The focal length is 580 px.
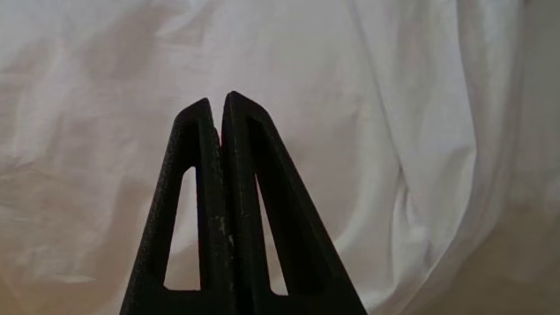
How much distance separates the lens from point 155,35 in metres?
0.38

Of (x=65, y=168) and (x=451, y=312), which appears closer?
(x=65, y=168)

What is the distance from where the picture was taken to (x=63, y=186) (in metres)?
0.33

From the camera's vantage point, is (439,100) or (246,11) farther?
(246,11)

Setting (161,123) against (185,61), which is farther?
(185,61)

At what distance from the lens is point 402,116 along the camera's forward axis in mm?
338

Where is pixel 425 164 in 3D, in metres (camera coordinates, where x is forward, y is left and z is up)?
(0.326, -0.075, -0.004)

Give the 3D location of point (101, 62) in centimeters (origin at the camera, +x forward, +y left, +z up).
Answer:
(35.7, 11.6, 6.2)

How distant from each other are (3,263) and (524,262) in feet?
1.20

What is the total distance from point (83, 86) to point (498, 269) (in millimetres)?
327

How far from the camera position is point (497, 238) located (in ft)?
1.46

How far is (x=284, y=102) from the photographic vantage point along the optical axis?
34.8cm

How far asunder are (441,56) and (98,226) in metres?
0.22

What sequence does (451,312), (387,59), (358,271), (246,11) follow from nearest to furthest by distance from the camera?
(358,271), (387,59), (246,11), (451,312)

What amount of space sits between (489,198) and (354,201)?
0.07 m

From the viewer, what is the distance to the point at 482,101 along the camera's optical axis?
34.0 centimetres

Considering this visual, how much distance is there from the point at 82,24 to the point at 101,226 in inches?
5.50

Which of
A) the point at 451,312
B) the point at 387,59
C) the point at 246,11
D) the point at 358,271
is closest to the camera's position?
the point at 358,271

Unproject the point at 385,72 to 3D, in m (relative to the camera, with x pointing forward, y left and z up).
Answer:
(0.347, -0.059, 0.049)

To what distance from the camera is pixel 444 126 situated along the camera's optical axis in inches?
13.00

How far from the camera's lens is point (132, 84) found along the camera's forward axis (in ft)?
1.17

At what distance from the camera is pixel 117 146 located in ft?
1.10

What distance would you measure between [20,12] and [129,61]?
0.284ft
